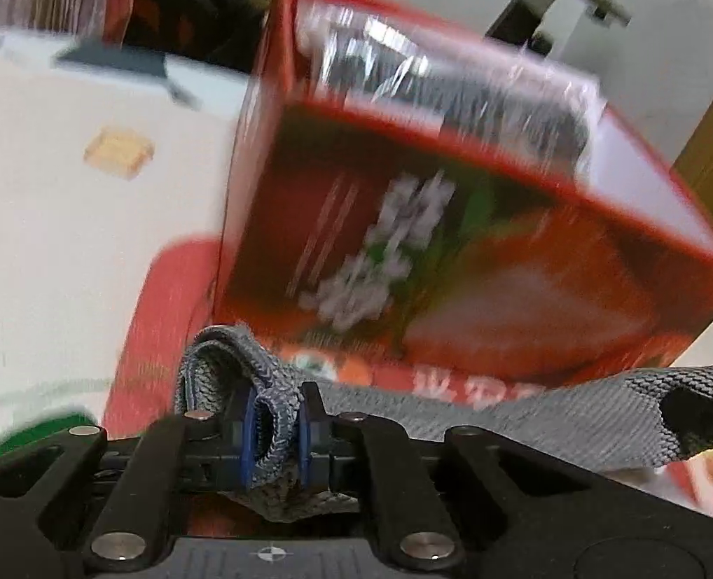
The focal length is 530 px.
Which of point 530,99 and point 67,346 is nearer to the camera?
point 67,346

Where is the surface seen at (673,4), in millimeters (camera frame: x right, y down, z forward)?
(603, -496, 720)

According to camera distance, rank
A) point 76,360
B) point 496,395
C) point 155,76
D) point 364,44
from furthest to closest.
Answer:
point 155,76, point 364,44, point 496,395, point 76,360

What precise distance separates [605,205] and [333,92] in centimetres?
19.0

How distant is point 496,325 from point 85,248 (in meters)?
0.212

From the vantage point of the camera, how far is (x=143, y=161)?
0.306m

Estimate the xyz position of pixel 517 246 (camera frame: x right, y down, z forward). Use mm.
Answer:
(70, -18, 219)

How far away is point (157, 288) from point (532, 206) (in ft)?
0.582

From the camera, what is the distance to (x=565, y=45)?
107.3 centimetres

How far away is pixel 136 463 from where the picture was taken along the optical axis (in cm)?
7.6

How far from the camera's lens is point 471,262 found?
22.3 cm

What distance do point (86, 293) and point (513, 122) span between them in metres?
0.302

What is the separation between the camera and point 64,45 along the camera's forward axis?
388mm

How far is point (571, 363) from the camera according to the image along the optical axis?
289mm

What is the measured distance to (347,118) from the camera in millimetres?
170

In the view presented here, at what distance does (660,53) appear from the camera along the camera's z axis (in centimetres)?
75.6

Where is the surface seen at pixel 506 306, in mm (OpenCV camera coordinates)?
(73, 8, 246)

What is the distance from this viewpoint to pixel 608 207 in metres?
0.208

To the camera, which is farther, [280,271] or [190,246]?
[190,246]

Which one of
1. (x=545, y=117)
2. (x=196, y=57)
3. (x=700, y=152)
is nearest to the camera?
(x=545, y=117)

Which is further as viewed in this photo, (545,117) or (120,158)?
(545,117)

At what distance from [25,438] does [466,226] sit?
19.4 cm

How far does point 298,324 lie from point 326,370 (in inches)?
1.09
